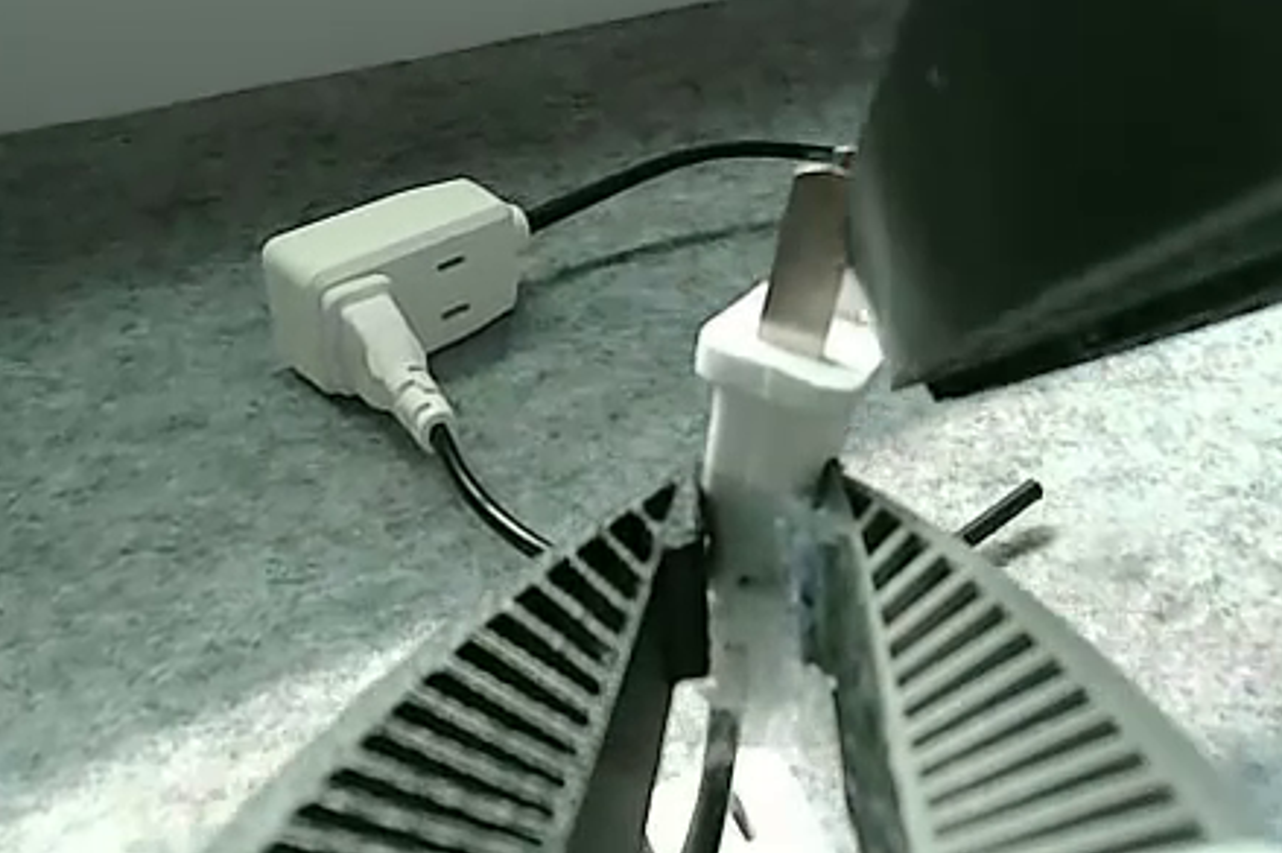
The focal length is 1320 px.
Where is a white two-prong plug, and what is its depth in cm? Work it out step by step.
Position in the image: (384, 281)
Opposite edges: (323, 391), (442, 182)
Size in the image = √((442 - 323)² + (391 - 182)²) = 241 px
Physical size ≈ 5.0 cm
Distance = focal length × physical size / size in the image = 1320 × 5.0 / 241 = 27.4 cm
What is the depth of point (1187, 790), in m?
0.08
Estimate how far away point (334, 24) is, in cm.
39.1
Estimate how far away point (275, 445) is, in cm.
24.9
